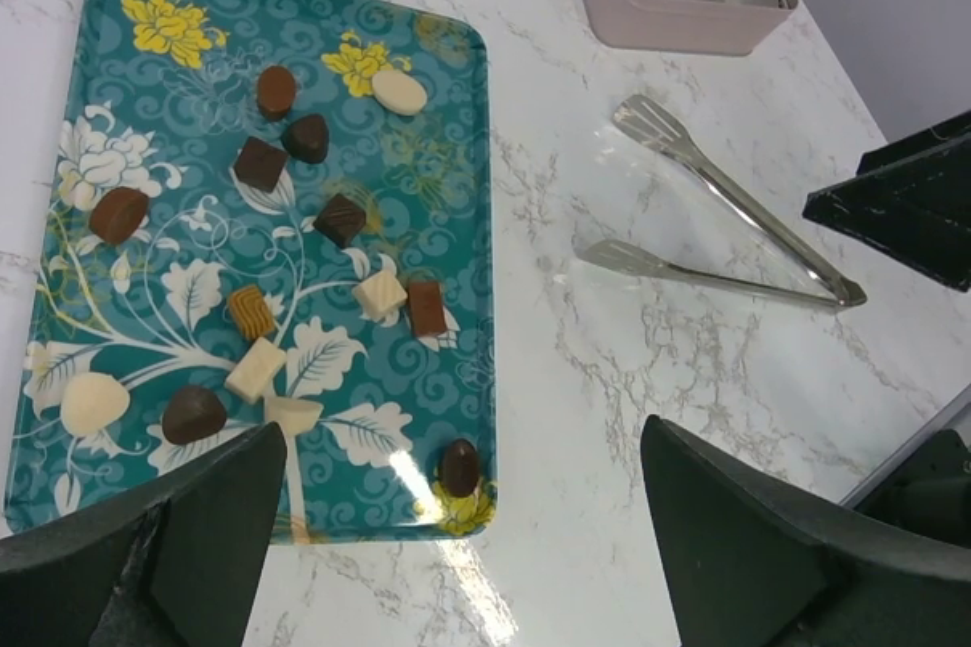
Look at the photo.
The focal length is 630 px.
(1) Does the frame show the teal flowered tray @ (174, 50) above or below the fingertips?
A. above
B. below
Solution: A
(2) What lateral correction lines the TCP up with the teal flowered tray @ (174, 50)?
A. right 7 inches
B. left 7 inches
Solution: B
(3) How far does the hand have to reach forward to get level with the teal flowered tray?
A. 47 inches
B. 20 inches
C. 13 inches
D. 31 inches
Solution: C
